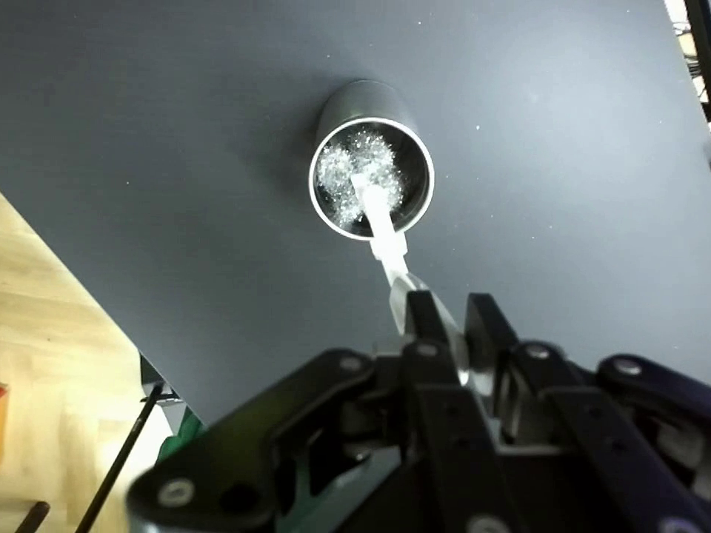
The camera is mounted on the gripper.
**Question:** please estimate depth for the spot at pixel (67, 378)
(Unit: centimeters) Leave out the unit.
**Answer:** 154.9

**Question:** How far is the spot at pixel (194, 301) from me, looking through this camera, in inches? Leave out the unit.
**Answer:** 25.9

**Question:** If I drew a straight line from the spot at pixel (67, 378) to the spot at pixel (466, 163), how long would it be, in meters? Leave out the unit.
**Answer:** 1.411

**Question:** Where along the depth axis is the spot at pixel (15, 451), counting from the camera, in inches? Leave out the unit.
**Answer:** 64.7

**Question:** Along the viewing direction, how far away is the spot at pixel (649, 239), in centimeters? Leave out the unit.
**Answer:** 63.3

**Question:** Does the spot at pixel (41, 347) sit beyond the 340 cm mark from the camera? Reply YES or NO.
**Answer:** NO

